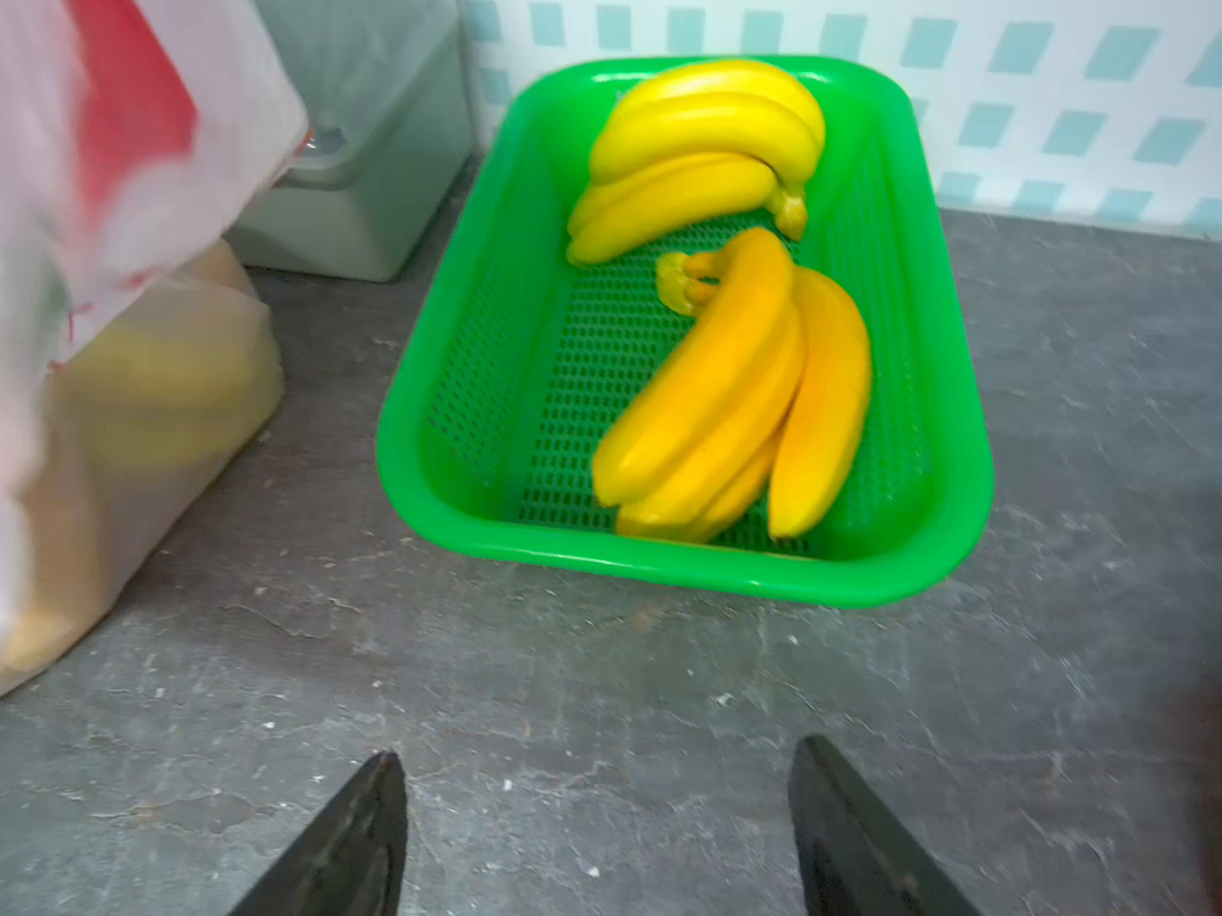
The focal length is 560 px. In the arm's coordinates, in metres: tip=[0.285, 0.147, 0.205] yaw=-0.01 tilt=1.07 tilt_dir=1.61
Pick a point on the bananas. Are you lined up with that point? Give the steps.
Bananas: pixel (741, 399)
Where the gripper would land if lowered vertically: (629, 859)
Offset right in the picture ≈ 0.063 m
Offset up in the picture ≈ 0.176 m
Picture right, in the arm's axes = (cos(yaw), sin(yaw)) = (cos(-0.01), sin(-0.01)) = (1.000, -0.010)
Picture up, in the arm's axes = (-sin(yaw), cos(yaw)) = (0.010, 1.000)
Move = offset right × picture right + offset up × picture up = 0.063 × (1.000, -0.010) + 0.176 × (0.010, 1.000) = (0.065, 0.175) m
Target = tip + move = (0.285, 0.147) + (0.065, 0.175) = (0.350, 0.322) m
Distance to move = √(0.065² + 0.175²) = 0.187 m
Lined up (within 0.02 m)? 0.187 ≥ 0.02, so no
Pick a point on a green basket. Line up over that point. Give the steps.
Green basket: pixel (671, 574)
Where the gripper would land if lowered vertically: (629, 859)
Offset right in the picture ≈ 0.022 m
Offset up in the picture ≈ 0.087 m
Picture right, in the arm's axes = (cos(yaw), sin(yaw)) = (cos(-0.01), sin(-0.01)) = (1.000, -0.010)
Picture up, in the arm's axes = (-sin(yaw), cos(yaw)) = (0.010, 1.000)
Move = offset right × picture right + offset up × picture up = 0.022 × (1.000, -0.010) + 0.087 × (0.010, 1.000) = (0.023, 0.087) m
Target = tip + move = (0.285, 0.147) + (0.023, 0.087) = (0.308, 0.234) m
Distance to move = √(0.023² + 0.087²) = 0.090 m
Lined up before the move (within 0.02 m)? 0.090 ≥ 0.02, so no
